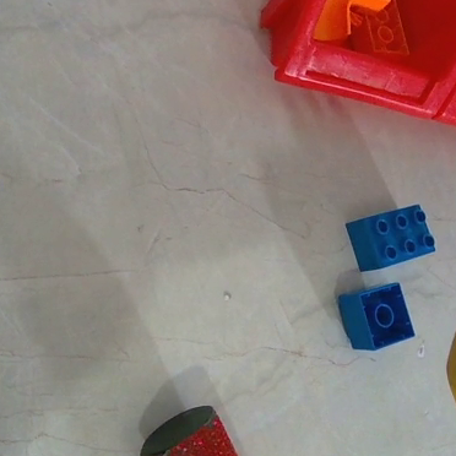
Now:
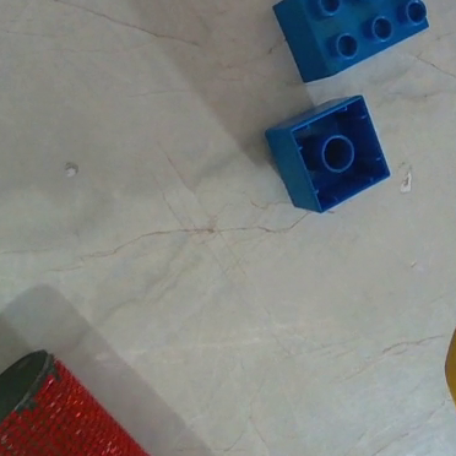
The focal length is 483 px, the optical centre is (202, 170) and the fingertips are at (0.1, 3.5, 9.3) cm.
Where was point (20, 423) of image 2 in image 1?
[200, 442]
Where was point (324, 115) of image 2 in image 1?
[378, 289]
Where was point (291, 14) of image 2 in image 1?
[357, 229]
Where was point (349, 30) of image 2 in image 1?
[392, 244]
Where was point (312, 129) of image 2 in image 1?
[370, 297]
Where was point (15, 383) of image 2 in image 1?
[192, 420]
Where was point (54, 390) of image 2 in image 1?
[218, 427]
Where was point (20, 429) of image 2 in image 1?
[200, 446]
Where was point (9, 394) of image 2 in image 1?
[189, 424]
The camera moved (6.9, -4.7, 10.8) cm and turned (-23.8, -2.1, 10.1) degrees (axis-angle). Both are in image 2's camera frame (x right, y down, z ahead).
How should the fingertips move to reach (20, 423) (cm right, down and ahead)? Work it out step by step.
Same point in image 1: (200, 442)
Lens distortion: small
Corrected for the turn = (200, 442) rotated by (23.8, 2.1, -10.1) degrees = (242, 214)
Disparity in x = 242 - 20 = 222 px
Pixels from centre = 242 - 202 = 40 px
Depth = (focal length · move right - pixels from centre · move ahead) / disparity = (483 · 6.9 - 40 · 10.8) / 222 = (3332.7 - 432) / 222 = 2900.7 / 222 = 13.1 cm
Right of the camera = (x - centre x) · depth / focal length = (20 - 202) · 13.1 / 483 = -4.9 cm
Down from the camera = (y - centre y) · depth / focal length = (423 - 170) · 13.1 / 483 = 6.9 cm
Offset = (right, down, depth) - fingertips = (-4.9, 6.9, 13.1) - (0.1, 3.5, 9.3) = (-5.0, 3.4, 3.8) cm
If I closed now, would that point be between the fingertips? no
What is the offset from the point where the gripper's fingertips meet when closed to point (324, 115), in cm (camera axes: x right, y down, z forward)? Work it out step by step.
Same point in image 1: (378, 289)
Lens distortion: small
Corrected for the turn = (378, 289) rotated by (23.8, 2.1, -10.1) degrees = (399, 51)
Disparity in x = 399 - 324 = 75 px
Pixels from centre = 399 - 202 = 197 px
Depth = (focal length · move right - pixels from centre · move ahead) / disparity = (483 · 6.9 - 197 · 10.8) / 75 = (3332.7 - 2127.6) / 75 = 1205.1 / 75 = 16.1 cm
Right of the camera = (x - centre x) · depth / focal length = (324 - 202) · 16.1 / 483 = 4.1 cm
Down from the camera = (y - centre y) · depth / focal length = (115 - 170) · 16.1 / 483 = -1.8 cm
Offset = (right, down, depth) - fingertips = (4.1, -1.8, 16.1) - (0.1, 3.5, 9.3) = (4.0, -5.3, 6.8) cm
If I closed now, would that point be between the fingertips? no
